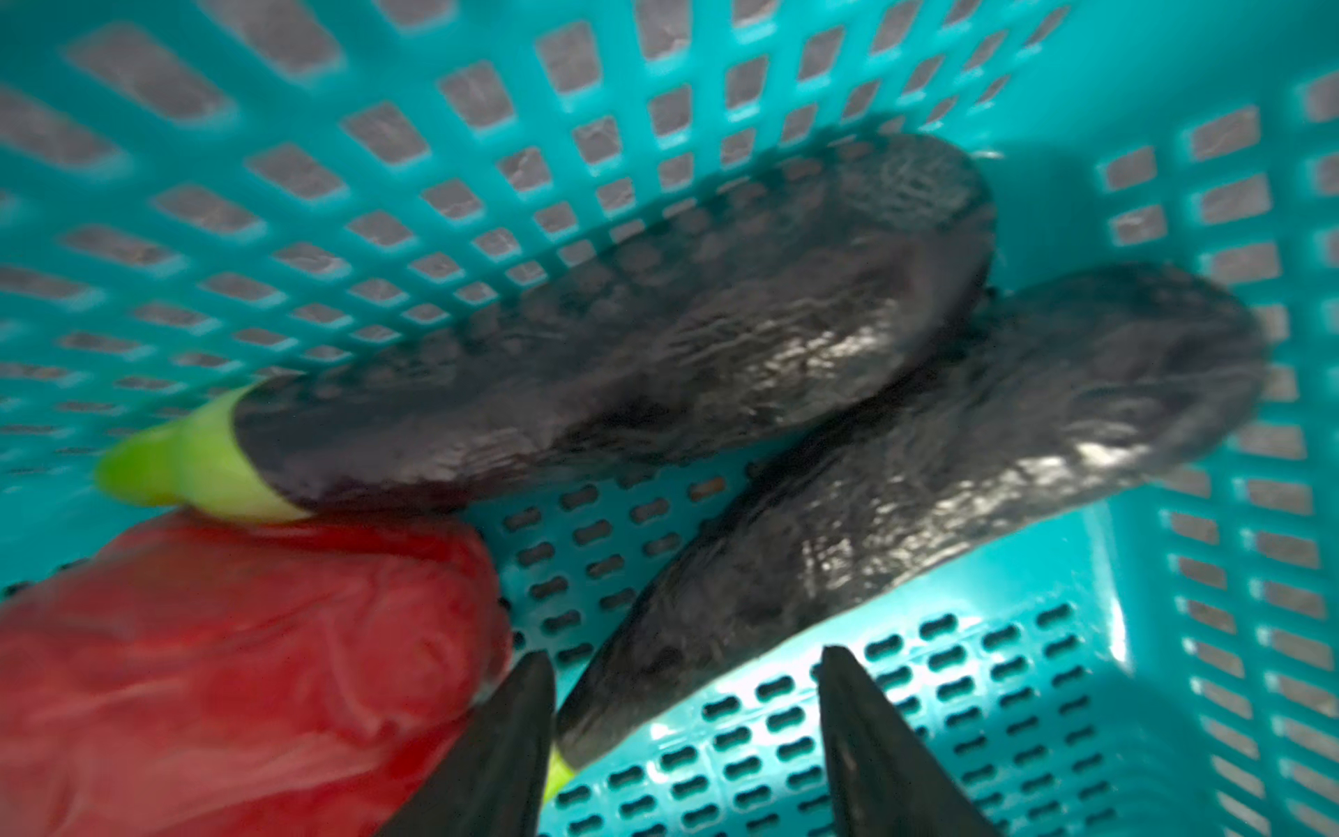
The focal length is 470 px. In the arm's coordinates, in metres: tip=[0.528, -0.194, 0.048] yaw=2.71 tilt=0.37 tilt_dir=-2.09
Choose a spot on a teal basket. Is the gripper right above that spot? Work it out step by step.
Teal basket: at (1194, 653)
Spot straight below the gripper: (673, 684)
Gap right in the picture ~ 0.126 m
Gap up in the picture ~ -0.005 m (as if seen from straight overhead; perspective puts the point's pixel above the landing spot)
Picture right, in the arm's axes = (cos(yaw), sin(yaw)) = (cos(2.71), sin(2.71)) = (-0.908, 0.418)
Picture up, in the arm's axes = (-sin(yaw), cos(yaw)) = (-0.418, -0.908)
Move = gap right * picture right + gap up * picture up = 0.126 * (-0.908, 0.418) + (-0.005) * (-0.418, -0.908) = (-0.112, 0.057) m
Target = tip + move = (0.528, -0.194) + (-0.112, 0.057) = (0.416, -0.137) m
Distance to move = sqrt((-0.112)**2 + 0.057**2) = 0.126 m
Lined up (within 0.02 m)? 0.126 >= 0.02, so no
